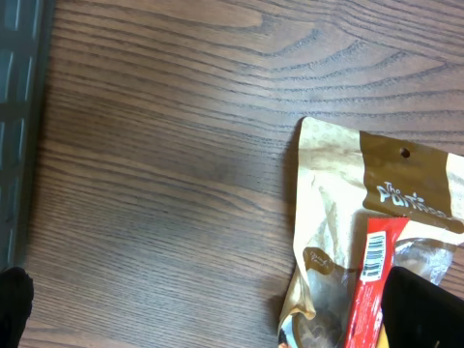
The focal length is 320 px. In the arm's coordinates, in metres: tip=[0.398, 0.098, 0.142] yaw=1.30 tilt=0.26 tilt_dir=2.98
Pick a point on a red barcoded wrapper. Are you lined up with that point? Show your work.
Red barcoded wrapper: at (385, 228)
Where the gripper would land: (205, 180)
Error right in the image ~ 0.115 m
Error up in the image ~ -0.019 m
Image right, in the arm's axes = (cos(yaw), sin(yaw)) = (cos(1.30), sin(1.30)) = (0.267, 0.964)
Image up, in the arm's axes = (-sin(yaw), cos(yaw)) = (-0.964, 0.267)
Move = error right * image right + error up * image up = 0.115 * (0.267, 0.964) + (-0.019) * (-0.964, 0.267) = (0.049, 0.106) m
New position = tip + move = (0.398, 0.098) + (0.049, 0.106) = (0.447, 0.204) m
Distance to move = sqrt(0.049**2 + 0.106**2) = 0.117 m
Lined up (within 0.02 m)? 0.117 >= 0.02, so no
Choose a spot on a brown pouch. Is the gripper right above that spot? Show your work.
Brown pouch: at (371, 175)
Where the gripper would land: (205, 180)
Error right in the image ~ 0.112 m
Error up in the image ~ 0.011 m
Image right, in the arm's axes = (cos(yaw), sin(yaw)) = (cos(1.30), sin(1.30)) = (0.267, 0.964)
Image up, in the arm's axes = (-sin(yaw), cos(yaw)) = (-0.964, 0.267)
Move = error right * image right + error up * image up = 0.112 * (0.267, 0.964) + 0.011 * (-0.964, 0.267) = (0.019, 0.111) m
New position = tip + move = (0.398, 0.098) + (0.019, 0.111) = (0.417, 0.209) m
Distance to move = sqrt(0.019**2 + 0.111**2) = 0.113 m
Lined up (within 0.02 m)? 0.113 >= 0.02, so no
